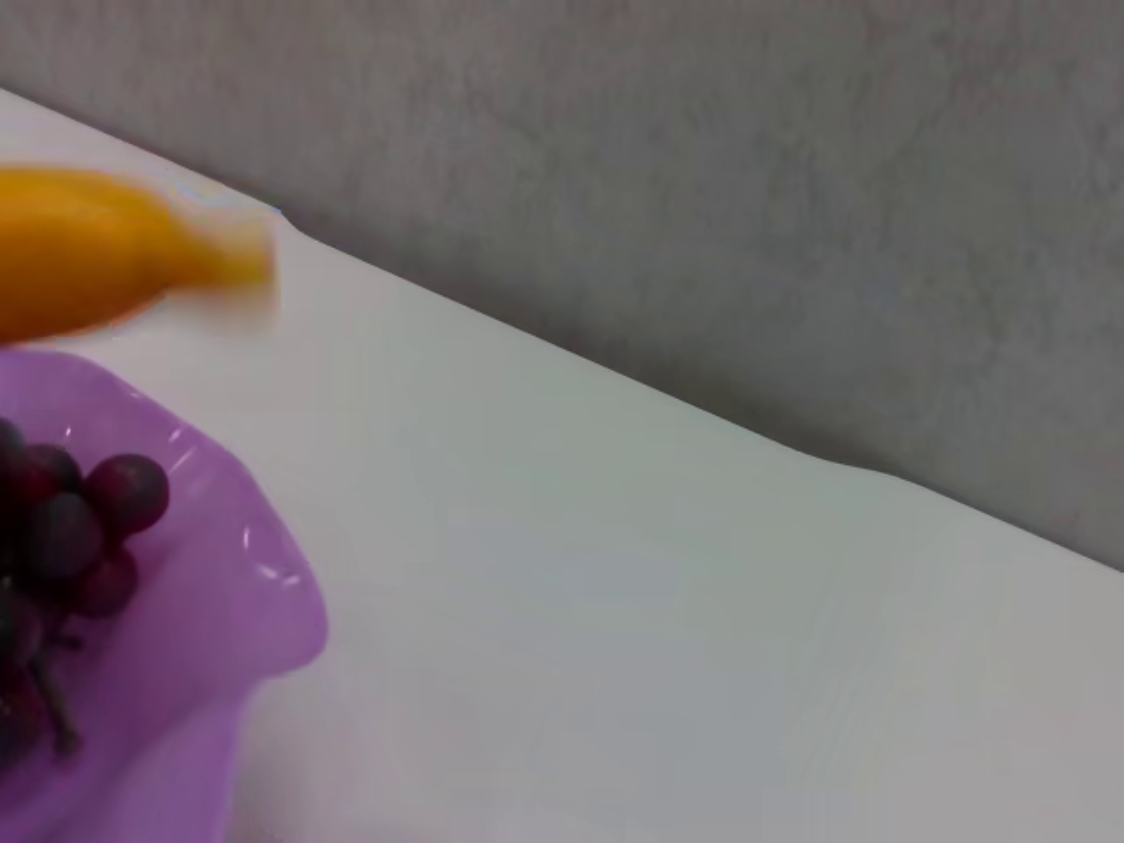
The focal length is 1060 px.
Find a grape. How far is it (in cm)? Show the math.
Location: (127, 487)
Edges: (110, 459), (149, 526)
Span in the image = √((149 - 110)² + (526 - 459)²) = 78 px
Real span ≈ 1.8 cm
Distance from the camera = focal length · real span / span in the image = 1060 · 1.8 / 78 = 24.5 cm
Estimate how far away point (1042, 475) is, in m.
0.526
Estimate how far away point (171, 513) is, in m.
0.259
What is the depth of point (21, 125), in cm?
65.5
